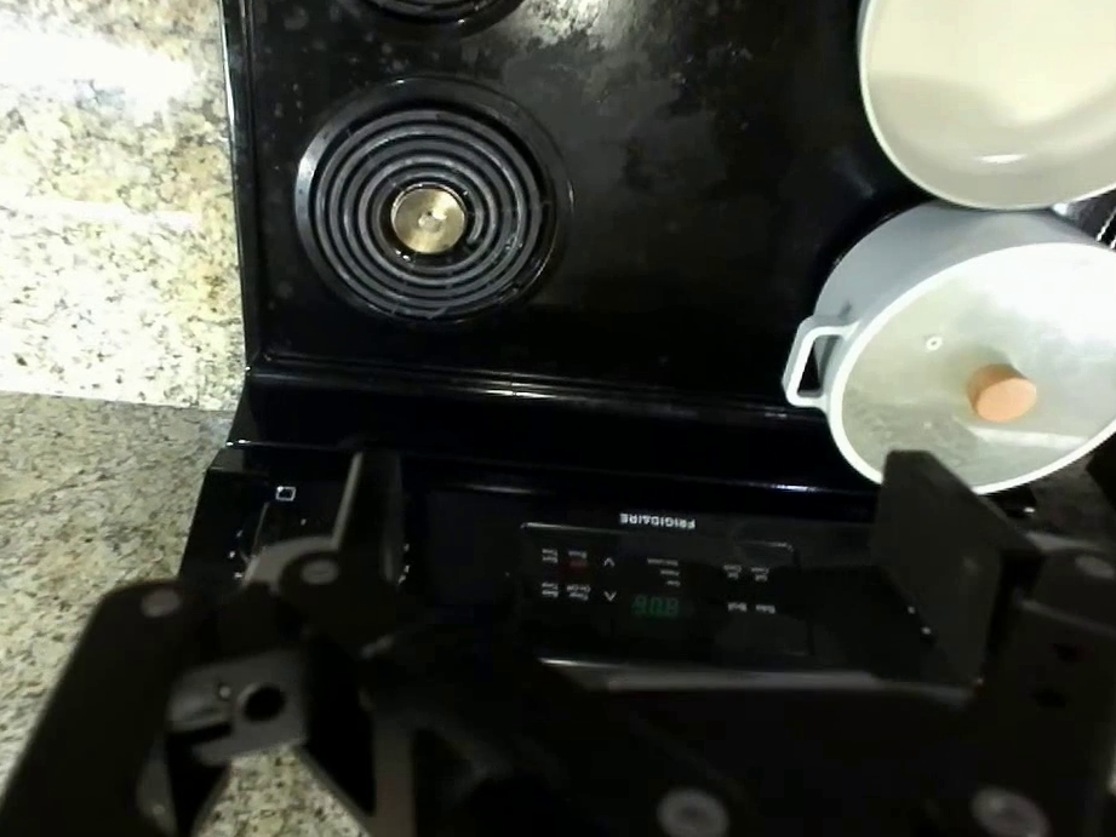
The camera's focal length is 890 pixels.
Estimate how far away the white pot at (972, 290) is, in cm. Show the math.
Real size ≈ 27.2 cm
Edge pixels: (867, 237), (1084, 453)
Apparent size = sqrt((1084 - 867)^2 + (453 - 237)^2) = 306 px
Distance = focal length * real size / apparent size = 890 * 27.2 / 306 = 79.1 cm
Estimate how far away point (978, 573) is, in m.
0.129
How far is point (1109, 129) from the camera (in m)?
0.706
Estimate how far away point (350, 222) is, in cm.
77.1
